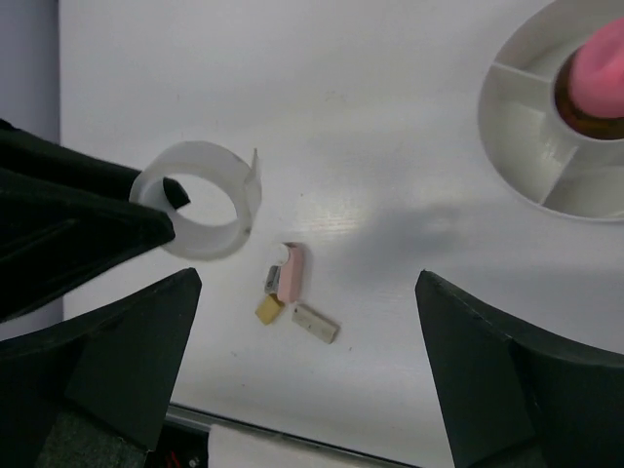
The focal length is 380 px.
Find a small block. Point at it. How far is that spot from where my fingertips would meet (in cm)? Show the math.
Where the fingertips would meet: pixel (305, 280), depth ≈ 14.9 cm
Small block: pixel (324, 329), depth ≈ 42.4 cm
Forward = object depth - fingertip depth = 42.4 - 14.9 = 27.5 cm
Right of the fingertips ≈ 1.0 cm
Down from the fingertips ≈ 8.9 cm
Total distance = √(forward² + right² + down²) = √(27.5² + 1.0² + 8.9²) = 28.9 cm
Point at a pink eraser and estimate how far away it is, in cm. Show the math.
Position in the image: (597, 75)
Opposite edges: (596, 32), (596, 116)
Size in pixels = 116 - 32 = 84 px
True size ≈ 4.2 cm
Depth = focal length · true size / size in pixels = 380 · 4.2 / 84 = 19.0 cm
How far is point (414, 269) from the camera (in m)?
0.38
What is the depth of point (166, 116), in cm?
55.5
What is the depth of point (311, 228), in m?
0.44
